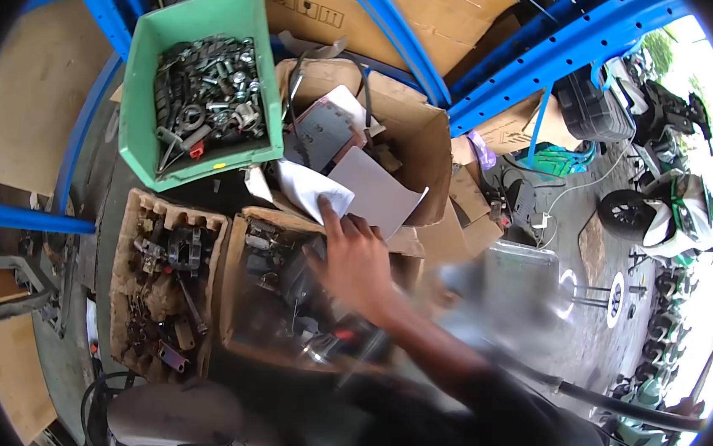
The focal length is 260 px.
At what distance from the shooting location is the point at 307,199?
1.182ft

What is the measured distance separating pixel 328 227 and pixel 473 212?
0.383 m

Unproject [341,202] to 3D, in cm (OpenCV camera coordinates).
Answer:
(-2.2, -3.0, 38.0)

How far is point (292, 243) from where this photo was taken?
542 mm

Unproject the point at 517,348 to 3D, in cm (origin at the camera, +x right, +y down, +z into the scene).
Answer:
(60.1, 46.3, 74.3)

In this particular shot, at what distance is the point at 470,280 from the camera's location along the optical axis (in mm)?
686

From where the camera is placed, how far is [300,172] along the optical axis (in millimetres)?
357

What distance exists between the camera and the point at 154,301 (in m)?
0.367

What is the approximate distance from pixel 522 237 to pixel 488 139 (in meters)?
0.360

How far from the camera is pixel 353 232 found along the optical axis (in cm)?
34.9

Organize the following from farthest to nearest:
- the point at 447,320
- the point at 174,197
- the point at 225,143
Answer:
the point at 447,320
the point at 174,197
the point at 225,143

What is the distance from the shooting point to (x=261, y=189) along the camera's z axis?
0.338 meters

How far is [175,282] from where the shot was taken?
1.394ft

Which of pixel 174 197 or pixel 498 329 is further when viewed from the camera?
pixel 498 329

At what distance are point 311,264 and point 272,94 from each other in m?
0.226

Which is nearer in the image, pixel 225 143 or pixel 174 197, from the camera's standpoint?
pixel 225 143

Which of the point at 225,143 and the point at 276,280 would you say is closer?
the point at 225,143

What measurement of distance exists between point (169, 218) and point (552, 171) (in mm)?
1120

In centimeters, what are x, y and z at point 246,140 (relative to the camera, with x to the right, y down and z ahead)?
(-15.9, -12.0, 33.7)

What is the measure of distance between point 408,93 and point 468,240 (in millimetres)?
360

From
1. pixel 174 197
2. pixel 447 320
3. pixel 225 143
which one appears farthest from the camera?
pixel 447 320

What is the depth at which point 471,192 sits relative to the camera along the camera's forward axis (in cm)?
55.7

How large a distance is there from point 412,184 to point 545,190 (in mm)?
690
